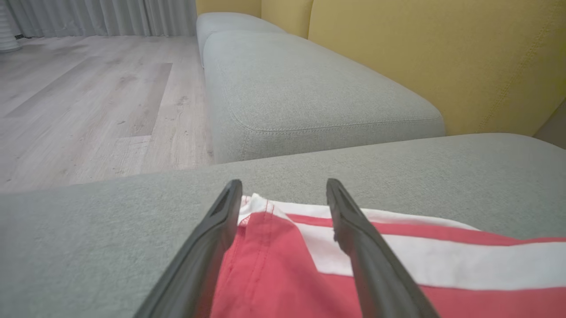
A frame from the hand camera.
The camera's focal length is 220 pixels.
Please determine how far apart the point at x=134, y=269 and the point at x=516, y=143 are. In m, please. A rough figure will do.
0.58 m.
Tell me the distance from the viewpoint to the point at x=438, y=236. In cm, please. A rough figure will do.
16 cm.
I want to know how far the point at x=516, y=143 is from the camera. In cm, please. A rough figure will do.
37 cm.
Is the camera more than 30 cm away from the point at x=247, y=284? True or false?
False.
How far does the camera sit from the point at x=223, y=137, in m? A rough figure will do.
0.45 m.
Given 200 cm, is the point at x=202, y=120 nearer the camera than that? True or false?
True.
